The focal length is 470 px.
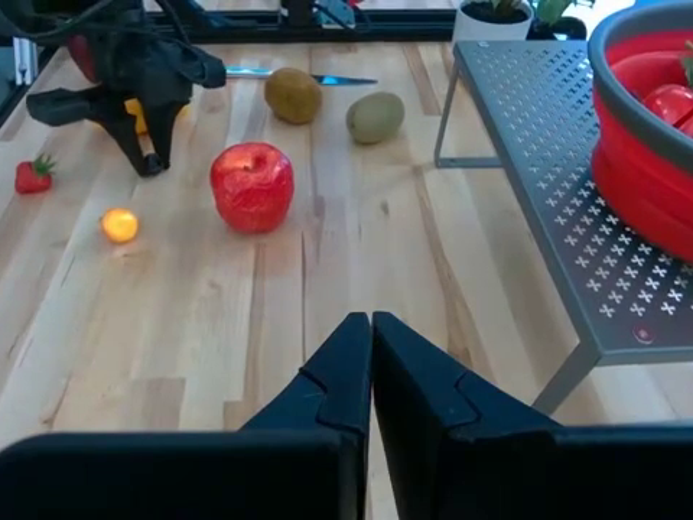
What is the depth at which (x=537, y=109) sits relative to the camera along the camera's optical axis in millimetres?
354

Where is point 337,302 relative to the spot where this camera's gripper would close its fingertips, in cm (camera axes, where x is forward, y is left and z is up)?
(28.9, 1.6, -1.8)

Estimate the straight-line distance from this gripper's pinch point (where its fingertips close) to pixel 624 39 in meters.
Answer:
0.279

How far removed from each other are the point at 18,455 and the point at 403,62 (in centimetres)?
71.0

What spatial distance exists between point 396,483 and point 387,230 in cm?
37.7

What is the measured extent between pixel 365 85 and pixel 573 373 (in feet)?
1.602

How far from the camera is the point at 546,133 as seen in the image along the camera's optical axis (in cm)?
33.4

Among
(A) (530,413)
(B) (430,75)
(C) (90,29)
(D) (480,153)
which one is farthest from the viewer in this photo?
(B) (430,75)

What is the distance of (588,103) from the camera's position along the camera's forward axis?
35.8 cm

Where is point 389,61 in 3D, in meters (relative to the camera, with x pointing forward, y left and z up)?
(0.673, -0.061, 0.285)

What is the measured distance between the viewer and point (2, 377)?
34.2 centimetres

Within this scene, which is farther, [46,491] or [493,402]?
[493,402]

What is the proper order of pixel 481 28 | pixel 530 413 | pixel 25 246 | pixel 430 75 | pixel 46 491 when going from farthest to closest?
pixel 430 75 → pixel 481 28 → pixel 25 246 → pixel 530 413 → pixel 46 491

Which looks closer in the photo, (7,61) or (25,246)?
(25,246)

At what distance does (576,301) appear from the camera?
9.43 inches

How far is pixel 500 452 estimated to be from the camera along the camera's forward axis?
45 mm

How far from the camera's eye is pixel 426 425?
6.6cm

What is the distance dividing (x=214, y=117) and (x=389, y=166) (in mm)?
226

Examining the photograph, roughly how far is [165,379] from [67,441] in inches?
13.43

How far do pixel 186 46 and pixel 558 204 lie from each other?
339mm

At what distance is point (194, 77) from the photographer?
1.387 feet

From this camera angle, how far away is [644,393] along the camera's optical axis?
353 mm

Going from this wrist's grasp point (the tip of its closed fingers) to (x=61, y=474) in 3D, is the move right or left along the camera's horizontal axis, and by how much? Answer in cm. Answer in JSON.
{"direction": "left", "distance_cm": 2.9}

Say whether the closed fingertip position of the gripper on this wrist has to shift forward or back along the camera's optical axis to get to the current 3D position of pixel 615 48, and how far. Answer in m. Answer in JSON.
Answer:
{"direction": "forward", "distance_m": 0.171}

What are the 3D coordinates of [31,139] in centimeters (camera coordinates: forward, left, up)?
(53.4, 36.8, 14.1)

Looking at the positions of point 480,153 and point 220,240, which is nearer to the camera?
point 220,240

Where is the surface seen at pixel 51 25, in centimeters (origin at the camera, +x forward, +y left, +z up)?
(35.4, 22.8, 18.2)
